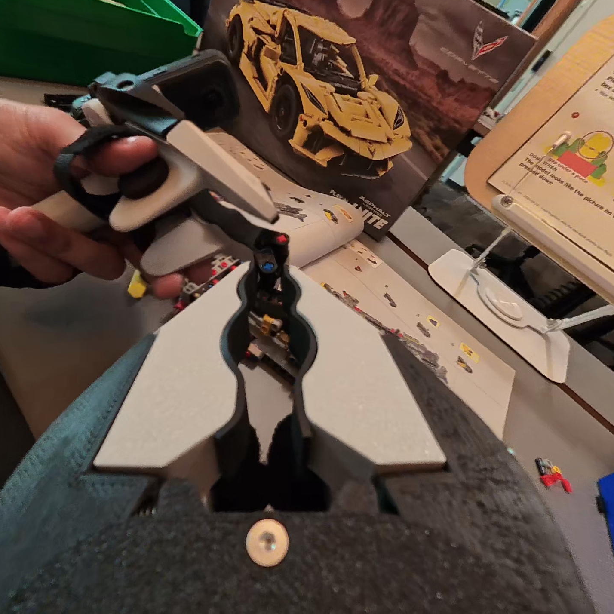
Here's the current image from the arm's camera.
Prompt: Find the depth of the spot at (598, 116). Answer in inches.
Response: about 16 inches

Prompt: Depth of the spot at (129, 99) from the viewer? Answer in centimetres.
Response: about 16 centimetres

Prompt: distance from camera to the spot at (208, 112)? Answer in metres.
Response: about 0.24 metres

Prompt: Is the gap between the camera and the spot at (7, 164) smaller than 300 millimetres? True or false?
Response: true

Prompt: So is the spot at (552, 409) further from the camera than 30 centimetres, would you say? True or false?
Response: true

